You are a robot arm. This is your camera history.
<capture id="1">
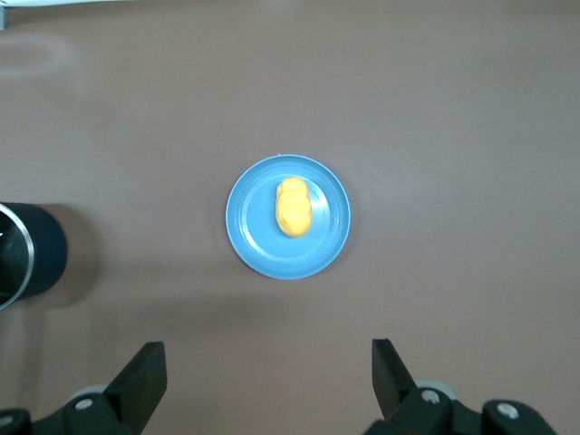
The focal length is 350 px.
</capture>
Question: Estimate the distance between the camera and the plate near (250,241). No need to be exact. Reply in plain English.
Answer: Looks like 22 inches.

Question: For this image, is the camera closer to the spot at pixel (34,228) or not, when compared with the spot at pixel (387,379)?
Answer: No

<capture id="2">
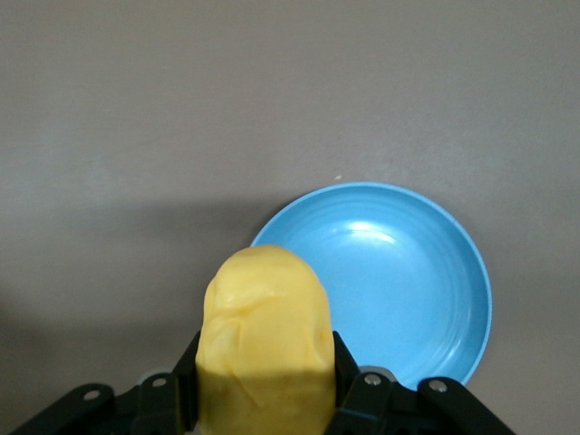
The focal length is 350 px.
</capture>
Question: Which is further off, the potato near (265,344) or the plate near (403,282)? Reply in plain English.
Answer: the plate

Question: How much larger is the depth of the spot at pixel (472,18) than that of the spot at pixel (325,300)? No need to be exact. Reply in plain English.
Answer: About 5 inches.

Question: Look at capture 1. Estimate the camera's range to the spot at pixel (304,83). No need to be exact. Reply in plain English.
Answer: Estimated at 23 inches.

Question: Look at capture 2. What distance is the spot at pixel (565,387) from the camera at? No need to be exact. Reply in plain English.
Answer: Roughly 11 inches.

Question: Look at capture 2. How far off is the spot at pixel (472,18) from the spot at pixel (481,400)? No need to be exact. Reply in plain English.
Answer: 12 inches or so.

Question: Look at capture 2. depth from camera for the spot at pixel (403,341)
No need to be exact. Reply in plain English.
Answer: The camera is 11 inches from the spot at pixel (403,341).

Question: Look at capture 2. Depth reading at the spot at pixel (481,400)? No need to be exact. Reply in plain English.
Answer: Approximately 11 inches.

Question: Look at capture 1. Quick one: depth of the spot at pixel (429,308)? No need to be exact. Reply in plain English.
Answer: I'd estimate 22 inches.

